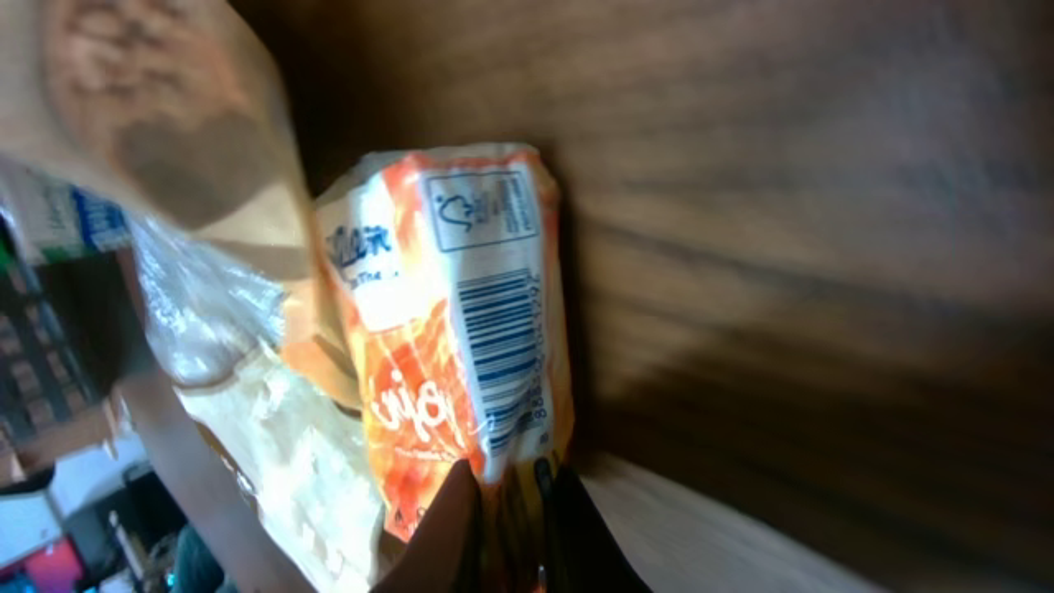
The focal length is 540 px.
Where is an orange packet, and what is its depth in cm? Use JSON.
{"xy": [437, 219], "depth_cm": 7.7}
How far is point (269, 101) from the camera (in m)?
0.102
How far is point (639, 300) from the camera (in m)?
0.087
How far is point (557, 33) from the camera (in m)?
0.081
